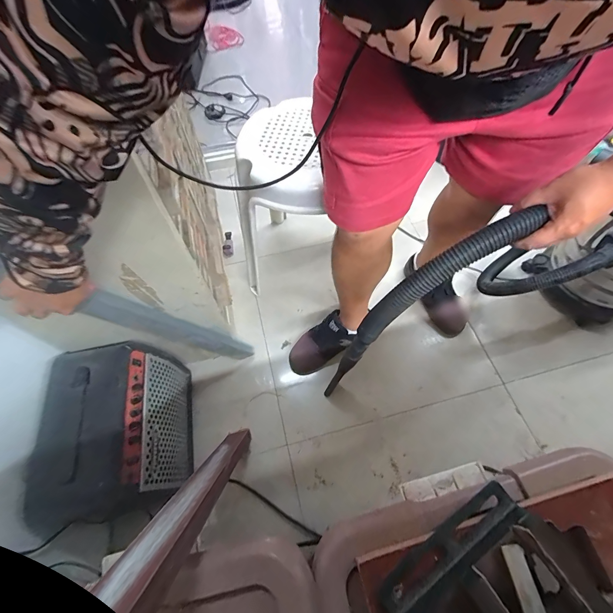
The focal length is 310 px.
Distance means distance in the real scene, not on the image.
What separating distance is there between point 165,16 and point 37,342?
0.734 meters

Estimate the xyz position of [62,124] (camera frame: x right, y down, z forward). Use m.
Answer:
(-0.167, -0.124, 0.215)

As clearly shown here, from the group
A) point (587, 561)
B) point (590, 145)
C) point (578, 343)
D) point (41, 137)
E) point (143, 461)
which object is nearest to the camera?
point (41, 137)

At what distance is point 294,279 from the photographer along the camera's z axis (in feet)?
3.346

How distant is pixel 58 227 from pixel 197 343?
17.79 inches

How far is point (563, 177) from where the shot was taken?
401 millimetres

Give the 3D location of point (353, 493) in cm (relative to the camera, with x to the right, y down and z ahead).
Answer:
(10.9, 43.4, 73.1)

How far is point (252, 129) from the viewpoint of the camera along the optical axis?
2.301 ft

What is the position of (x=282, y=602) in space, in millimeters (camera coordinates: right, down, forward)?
(-25, 312, 332)

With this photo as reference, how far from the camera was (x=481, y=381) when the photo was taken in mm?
852

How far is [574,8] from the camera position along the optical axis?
0.185m

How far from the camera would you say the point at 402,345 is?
0.926 m

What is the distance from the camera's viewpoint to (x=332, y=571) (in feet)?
1.153

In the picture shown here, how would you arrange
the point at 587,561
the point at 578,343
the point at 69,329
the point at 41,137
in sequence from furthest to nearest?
the point at 578,343 > the point at 69,329 > the point at 587,561 > the point at 41,137

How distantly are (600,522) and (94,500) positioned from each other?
2.305 feet

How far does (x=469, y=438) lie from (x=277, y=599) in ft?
2.060

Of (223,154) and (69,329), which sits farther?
(223,154)

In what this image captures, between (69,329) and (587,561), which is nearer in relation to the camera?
(587,561)

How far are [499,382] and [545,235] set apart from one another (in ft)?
1.831

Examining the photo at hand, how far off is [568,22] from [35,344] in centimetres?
90.4

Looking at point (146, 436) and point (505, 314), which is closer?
point (146, 436)

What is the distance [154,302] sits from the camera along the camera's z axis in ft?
2.002

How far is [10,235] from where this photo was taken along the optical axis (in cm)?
29.5
